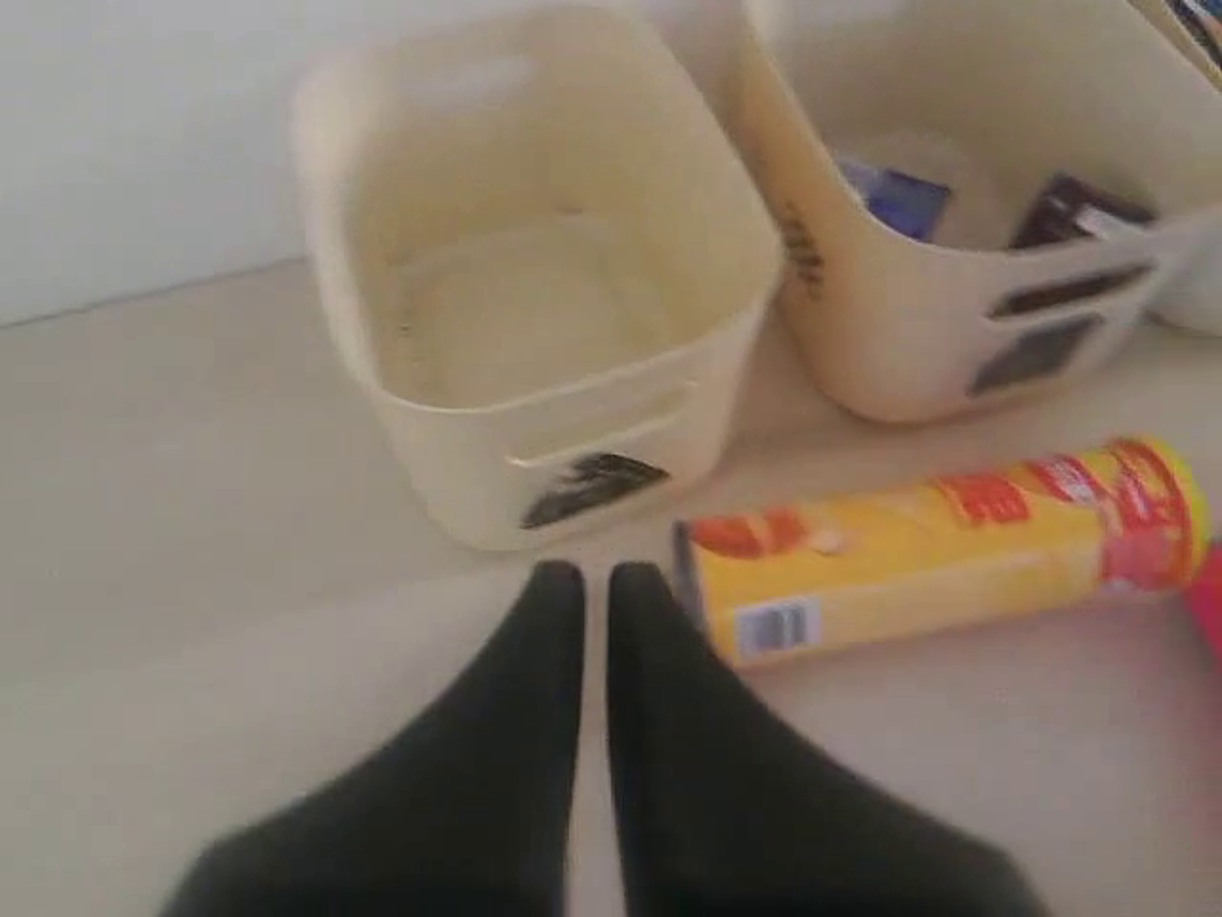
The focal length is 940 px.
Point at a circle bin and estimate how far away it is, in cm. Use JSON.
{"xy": [545, 243], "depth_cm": 61.1}
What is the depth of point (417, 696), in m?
0.437
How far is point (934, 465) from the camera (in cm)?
49.5
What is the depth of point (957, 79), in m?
0.606
